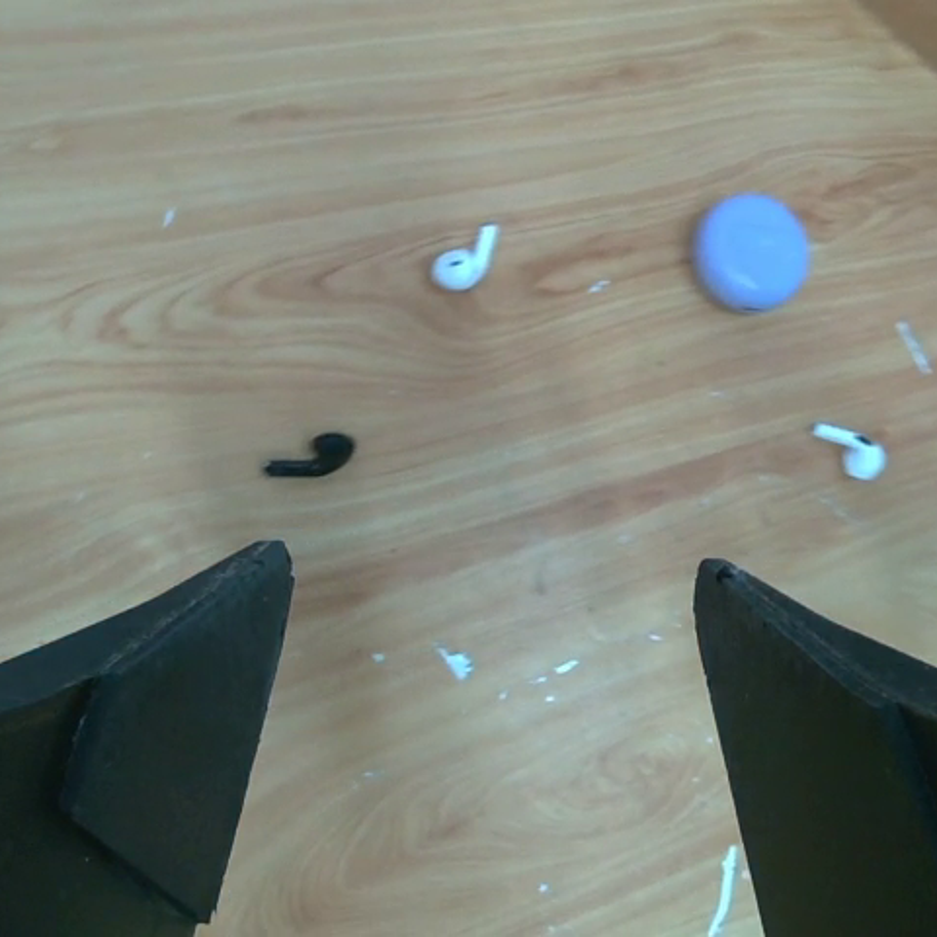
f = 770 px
Gripper to the right of the lavender disc?
A) Yes
B) No
B
Which should be considered farther from the gripper's fingertips, the black earbud at (328, 451) or the white earbud at (467, 262)?
A) the white earbud
B) the black earbud
A
To get to the black earbud at (328, 451), does the lavender disc need to travel up or down in the frame?
A) down
B) up
A
